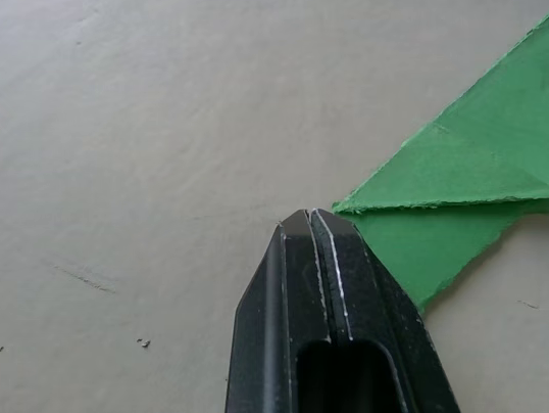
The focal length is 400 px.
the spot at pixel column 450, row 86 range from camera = 12 centimeters
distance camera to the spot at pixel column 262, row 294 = 7 centimeters
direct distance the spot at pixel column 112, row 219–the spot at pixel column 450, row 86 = 11 centimeters
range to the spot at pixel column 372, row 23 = 13 centimeters
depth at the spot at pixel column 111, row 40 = 13 centimeters
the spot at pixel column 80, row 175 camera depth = 11 centimeters
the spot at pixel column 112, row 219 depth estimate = 10 centimeters
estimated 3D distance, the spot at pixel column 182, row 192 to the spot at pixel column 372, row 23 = 9 centimeters
